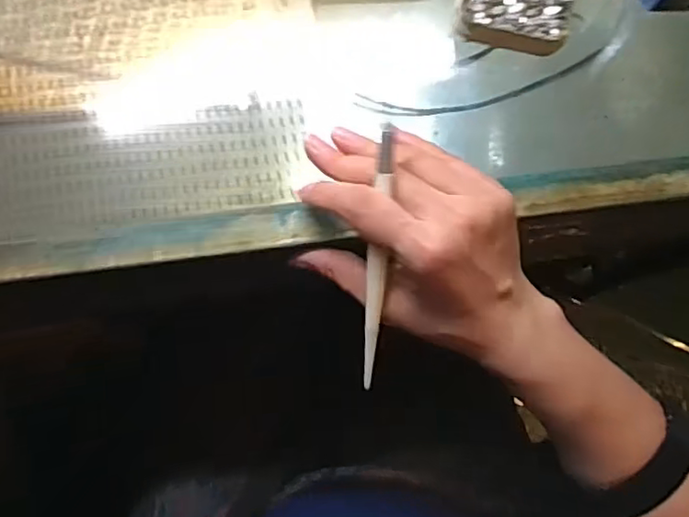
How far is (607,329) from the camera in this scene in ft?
3.867

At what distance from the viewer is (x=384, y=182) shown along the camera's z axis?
0.298 meters

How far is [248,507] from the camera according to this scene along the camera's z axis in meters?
0.468

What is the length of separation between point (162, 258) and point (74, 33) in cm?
13.5

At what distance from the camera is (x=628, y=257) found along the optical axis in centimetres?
110.7

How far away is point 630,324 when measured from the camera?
1146mm

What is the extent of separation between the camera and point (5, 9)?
0.357m

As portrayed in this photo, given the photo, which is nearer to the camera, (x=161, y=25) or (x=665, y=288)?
(x=161, y=25)

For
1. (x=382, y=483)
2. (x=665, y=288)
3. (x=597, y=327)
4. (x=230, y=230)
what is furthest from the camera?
(x=597, y=327)

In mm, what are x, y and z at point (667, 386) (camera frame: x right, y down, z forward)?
(599, 238, 1122)

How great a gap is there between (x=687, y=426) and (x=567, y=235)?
756 millimetres

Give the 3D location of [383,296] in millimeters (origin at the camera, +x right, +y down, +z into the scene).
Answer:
(20, 19, 314)

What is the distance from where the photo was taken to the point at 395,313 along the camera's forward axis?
0.316 metres

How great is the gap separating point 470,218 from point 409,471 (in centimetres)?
23.8

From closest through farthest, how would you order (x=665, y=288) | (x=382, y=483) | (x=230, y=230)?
1. (x=230, y=230)
2. (x=382, y=483)
3. (x=665, y=288)

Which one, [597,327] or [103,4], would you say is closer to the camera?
[103,4]

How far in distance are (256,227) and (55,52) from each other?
0.148 m

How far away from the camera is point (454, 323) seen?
0.311 metres

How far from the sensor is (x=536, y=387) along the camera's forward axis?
12.53 inches

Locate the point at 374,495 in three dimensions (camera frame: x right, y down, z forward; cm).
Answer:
(2.2, 17.2, 45.1)

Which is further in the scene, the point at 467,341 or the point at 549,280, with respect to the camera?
the point at 549,280

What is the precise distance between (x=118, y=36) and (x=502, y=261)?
0.796ft

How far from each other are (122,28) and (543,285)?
89.6cm
